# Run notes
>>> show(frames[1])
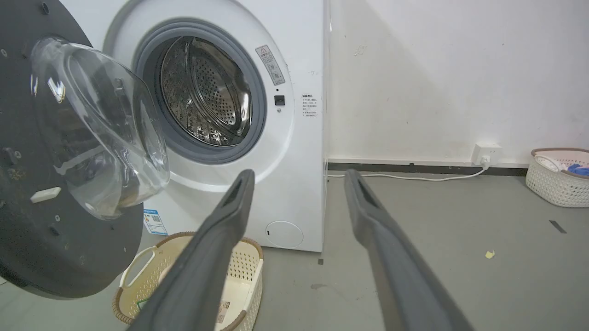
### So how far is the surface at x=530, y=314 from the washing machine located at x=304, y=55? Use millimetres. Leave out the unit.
802

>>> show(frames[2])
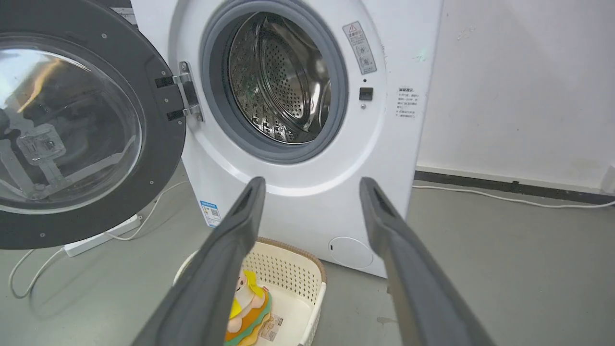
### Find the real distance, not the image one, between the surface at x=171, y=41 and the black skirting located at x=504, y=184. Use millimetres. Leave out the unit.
1154

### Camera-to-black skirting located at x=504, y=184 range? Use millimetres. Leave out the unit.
867

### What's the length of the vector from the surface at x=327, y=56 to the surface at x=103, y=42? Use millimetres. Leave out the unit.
404

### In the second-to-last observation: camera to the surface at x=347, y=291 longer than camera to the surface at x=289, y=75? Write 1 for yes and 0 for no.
1

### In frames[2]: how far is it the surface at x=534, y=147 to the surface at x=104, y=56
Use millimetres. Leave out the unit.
1218

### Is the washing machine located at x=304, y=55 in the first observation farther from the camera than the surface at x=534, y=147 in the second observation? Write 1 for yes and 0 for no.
0

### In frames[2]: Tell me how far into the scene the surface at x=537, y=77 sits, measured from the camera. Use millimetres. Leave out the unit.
687

